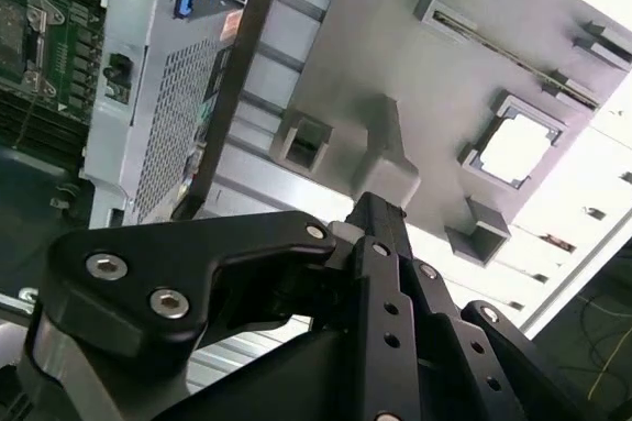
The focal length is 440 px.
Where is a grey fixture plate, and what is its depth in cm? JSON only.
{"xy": [374, 50], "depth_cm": 31.9}
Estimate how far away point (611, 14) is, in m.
0.302
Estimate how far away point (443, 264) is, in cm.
42.3
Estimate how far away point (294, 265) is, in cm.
10.4
